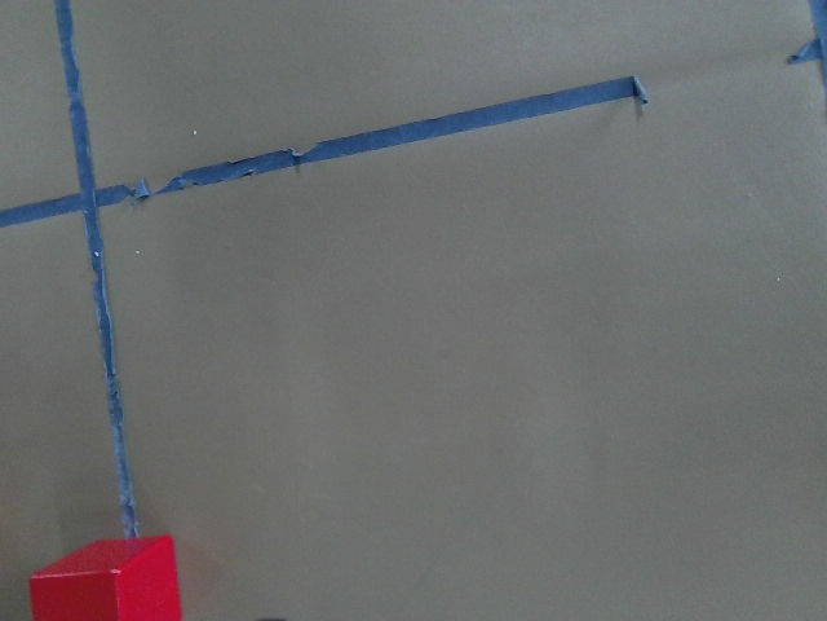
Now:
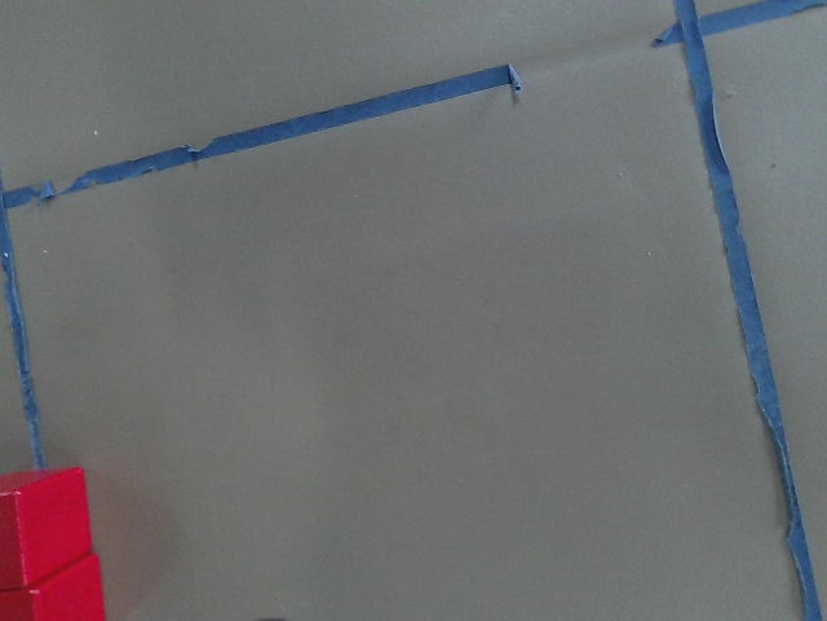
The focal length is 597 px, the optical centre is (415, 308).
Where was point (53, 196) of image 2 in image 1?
[148, 195]
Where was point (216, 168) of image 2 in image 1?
[319, 173]
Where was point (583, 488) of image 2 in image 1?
[698, 521]
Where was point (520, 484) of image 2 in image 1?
[630, 514]
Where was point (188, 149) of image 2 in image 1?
[290, 153]
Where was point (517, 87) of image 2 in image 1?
[644, 100]
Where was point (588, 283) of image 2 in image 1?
[711, 308]
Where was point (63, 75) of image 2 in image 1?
[163, 72]
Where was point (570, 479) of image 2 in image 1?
[684, 511]
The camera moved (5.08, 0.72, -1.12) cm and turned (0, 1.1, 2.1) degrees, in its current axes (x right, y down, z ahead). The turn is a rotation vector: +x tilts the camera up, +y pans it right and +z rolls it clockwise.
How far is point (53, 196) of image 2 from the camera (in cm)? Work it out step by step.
Match in image 1: (148, 195)
Lens distortion: small
With the camera's turn undone = (148, 195) rotated by (0, -1.1, -2.1) degrees = (130, 204)
Disparity in x = 130 - 53 = 77 px
Pixels from centre = 130 - 415 = -285 px
Depth = (focal length * move right - pixels from centre * move ahead) / disparity = (597 * 5.08 - (-285) * (-1.12)) / 77 = (3032.76 - 319.2) / 77 = 2713.56 / 77 = 35.2 cm
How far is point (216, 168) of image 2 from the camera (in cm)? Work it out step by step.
Match in image 1: (319, 173)
Lens distortion: small
With the camera's turn undone = (319, 173) rotated by (0, -1.1, -2.1) degrees = (302, 176)
Disparity in x = 302 - 216 = 86 px
Pixels from centre = 302 - 415 = -113 px
Depth = (focal length * move right - pixels from centre * move ahead) / disparity = (597 * 5.08 - (-113) * (-1.12)) / 86 = (3032.76 - 126.56) / 86 = 2906.2 / 86 = 33.8 cm
